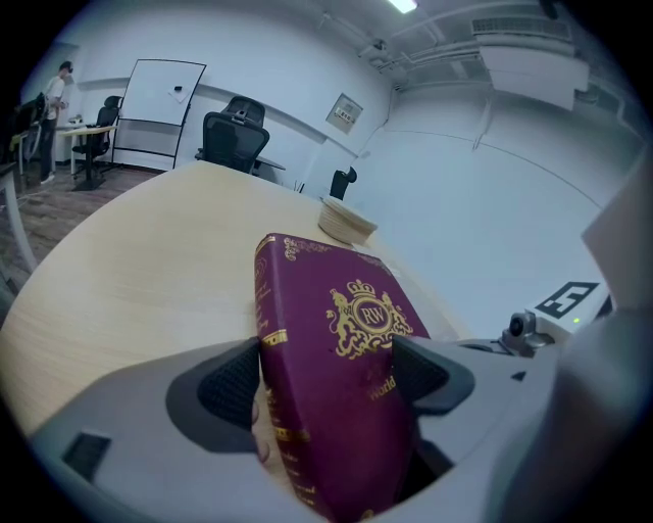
How far away from the viewer does the maroon book seen at column 331, row 348 sit, in centimetres? Number only.
=> 8.6
In three-dimensional space, how far apart are point column 454, row 334 and the maroon book seen at column 331, row 348, in centimetres? Number only.
=> 30.5
the camera and point column 392, row 156 more than 400 cm apart?
=> No.
Please compute the straight-line distance between point column 223, row 336 and point column 298, row 197. (Unit: centimetres) Number only.
=> 62.9
Estimate depth: point column 223, row 336. (Unit: centimetres) Number only.
=> 10.6
What is the depth value of point column 309, row 245, in centimetres? Number only.
=> 12.5
Need the farther of point column 454, row 334 and point column 340, row 137 from the camera.
=> point column 340, row 137
